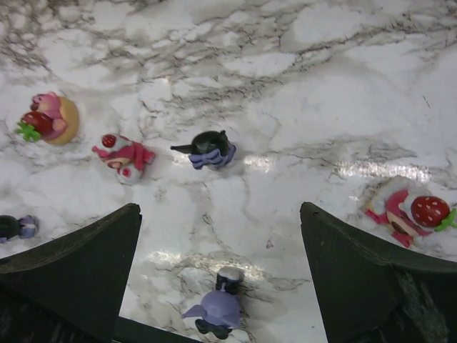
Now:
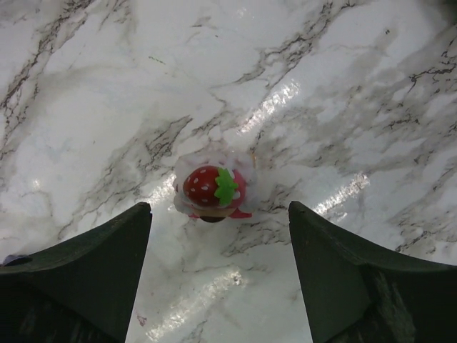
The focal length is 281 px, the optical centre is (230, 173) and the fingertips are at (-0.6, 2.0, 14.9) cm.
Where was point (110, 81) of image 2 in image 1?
[382, 90]
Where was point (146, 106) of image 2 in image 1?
[392, 125]
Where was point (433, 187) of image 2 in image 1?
out of view
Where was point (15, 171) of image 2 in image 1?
[272, 96]
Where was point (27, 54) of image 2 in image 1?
[342, 34]
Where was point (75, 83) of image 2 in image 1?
[357, 74]
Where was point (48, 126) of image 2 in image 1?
[316, 86]
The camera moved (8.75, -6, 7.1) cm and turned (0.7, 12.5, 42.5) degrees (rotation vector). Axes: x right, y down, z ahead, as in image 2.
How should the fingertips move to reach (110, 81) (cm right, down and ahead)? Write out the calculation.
Same point in image 1: (382, 90)
Lens distortion: small
Corrected for the turn = (382, 90) rotated by (-0.7, -12.5, -42.5) degrees = (229, 43)
Parallax in x = 229 - 110 = 119 px
Pixels from centre = 229 - 230 = -1 px
Depth = (focal length * move right - pixels from centre * move ahead) / parallax = (281 * 8.75 - (-1) * 7.1) / 119 = (2458.75 - (-7.1)) / 119 = 2465.85 / 119 = 20.7 cm
Right of the camera = (x - centre x) * depth / focal length = (110 - 230) * 20.7 / 281 = -8.8 cm
Down from the camera = (y - centre y) * depth / focal length = (81 - 173) * 20.7 / 281 = -6.8 cm
From the fingertips = (right, down, depth) - fingertips = (-8.8, -6.8, 20.7) - (-0.6, 2.0, 14.9) = (-8.2, -8.8, 5.8) cm
Would the fingertips close on that exact spot? no
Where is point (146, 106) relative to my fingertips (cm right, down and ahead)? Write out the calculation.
Same point in image 1: (392, 125)
Lens distortion: small
Corrected for the turn = (392, 125) rotated by (-0.7, -12.5, -42.5) degrees = (257, 63)
Parallax in x = 257 - 146 = 111 px
Pixels from centre = 257 - 230 = 27 px
Depth = (focal length * move right - pixels from centre * move ahead) / parallax = (281 * 8.75 - 27 * 7.1) / 111 = (2458.75 - 191.7) / 111 = 2267.05 / 111 = 20.4 cm
Right of the camera = (x - centre x) * depth / focal length = (146 - 230) * 20.4 / 281 = -6.1 cm
Down from the camera = (y - centre y) * depth / focal length = (106 - 173) * 20.4 / 281 = -4.9 cm
From the fingertips = (right, down, depth) - fingertips = (-6.1, -4.9, 20.4) - (-0.6, 2.0, 14.9) = (-5.5, -6.9, 5.5) cm
Would the fingertips close on that exact spot? no
